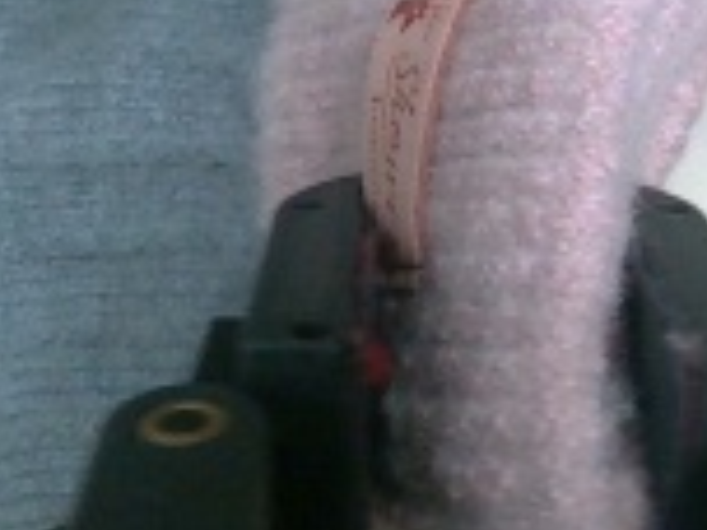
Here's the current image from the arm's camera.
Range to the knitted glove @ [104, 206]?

Roughly 12.1 cm.

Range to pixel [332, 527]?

Roughly 7.6 cm.

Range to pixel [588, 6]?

Roughly 8.6 cm.

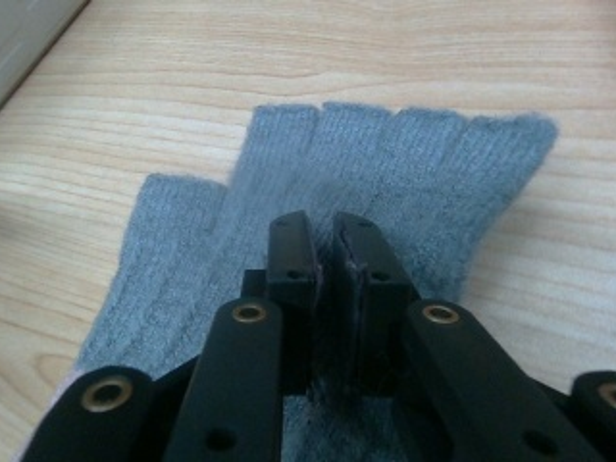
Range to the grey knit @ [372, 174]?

Roughly 10.7 cm.

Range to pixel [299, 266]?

Roughly 7.8 cm.

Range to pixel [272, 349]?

Roughly 6.0 cm.

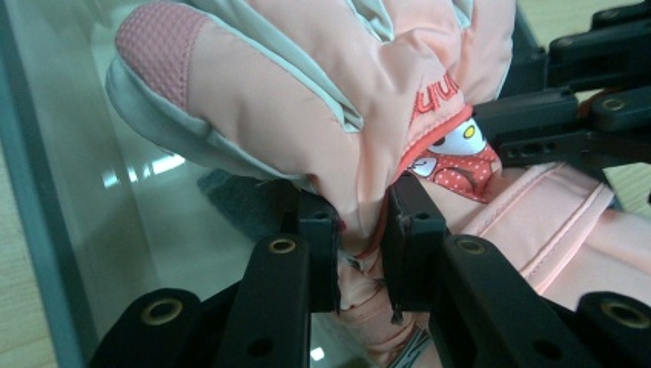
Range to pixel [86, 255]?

Roughly 9.5 cm.

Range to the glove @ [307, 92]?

Roughly 7.5 cm.

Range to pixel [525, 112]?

Roughly 10.1 cm.

